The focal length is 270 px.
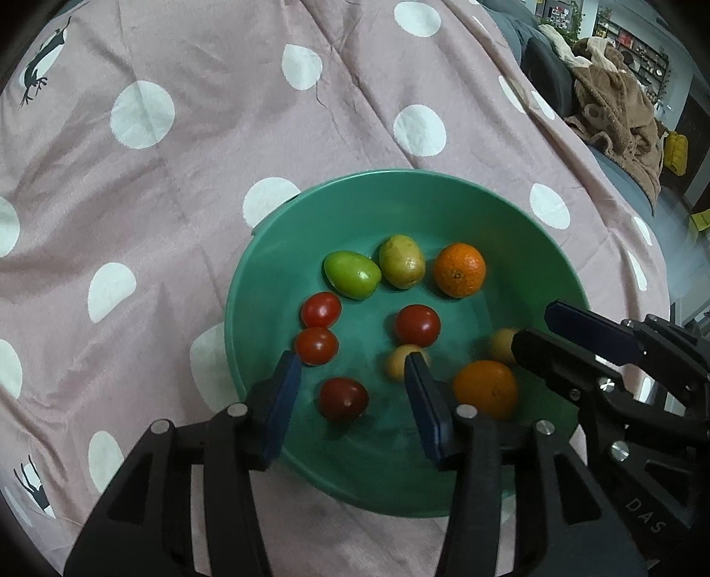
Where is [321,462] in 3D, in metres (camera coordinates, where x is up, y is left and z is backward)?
(-0.079, 0.016, -0.107)

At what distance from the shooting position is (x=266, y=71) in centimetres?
22.1

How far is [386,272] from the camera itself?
0.205 m

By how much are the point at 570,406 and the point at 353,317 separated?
16.0 cm

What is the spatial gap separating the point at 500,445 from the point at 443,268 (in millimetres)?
151

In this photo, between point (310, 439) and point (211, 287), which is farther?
point (211, 287)

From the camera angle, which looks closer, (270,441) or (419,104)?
(270,441)

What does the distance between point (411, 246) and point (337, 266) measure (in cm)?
5.8

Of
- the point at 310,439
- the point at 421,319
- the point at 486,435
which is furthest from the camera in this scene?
the point at 421,319

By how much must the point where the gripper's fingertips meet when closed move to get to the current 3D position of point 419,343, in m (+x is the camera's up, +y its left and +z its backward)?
(-0.001, -0.043, -0.046)

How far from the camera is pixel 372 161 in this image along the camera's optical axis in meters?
0.295

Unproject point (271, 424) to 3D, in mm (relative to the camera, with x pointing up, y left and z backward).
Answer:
(-41, 26, -74)

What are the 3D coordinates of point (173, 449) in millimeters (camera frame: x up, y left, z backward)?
(-46, 53, -55)

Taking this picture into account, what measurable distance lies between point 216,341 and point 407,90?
0.341m

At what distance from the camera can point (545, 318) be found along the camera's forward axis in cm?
12.0

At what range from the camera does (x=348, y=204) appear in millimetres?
187

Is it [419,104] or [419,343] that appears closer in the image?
[419,343]

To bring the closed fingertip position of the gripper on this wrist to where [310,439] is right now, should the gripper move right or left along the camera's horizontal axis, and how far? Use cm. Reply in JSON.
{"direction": "left", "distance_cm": 2.5}

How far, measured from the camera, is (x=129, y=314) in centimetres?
17.9

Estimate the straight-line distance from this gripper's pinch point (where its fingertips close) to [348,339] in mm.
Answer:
64

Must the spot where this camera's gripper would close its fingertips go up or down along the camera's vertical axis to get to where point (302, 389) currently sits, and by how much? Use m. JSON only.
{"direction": "down", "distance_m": 0.030}

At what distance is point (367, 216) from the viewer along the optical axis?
20.2 cm

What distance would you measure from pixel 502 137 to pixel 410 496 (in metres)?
0.385

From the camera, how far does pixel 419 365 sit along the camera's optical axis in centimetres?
10.7

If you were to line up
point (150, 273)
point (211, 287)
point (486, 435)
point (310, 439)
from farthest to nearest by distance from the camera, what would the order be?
point (150, 273)
point (211, 287)
point (310, 439)
point (486, 435)

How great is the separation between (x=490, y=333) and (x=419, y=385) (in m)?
0.131

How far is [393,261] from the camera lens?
0.201 metres
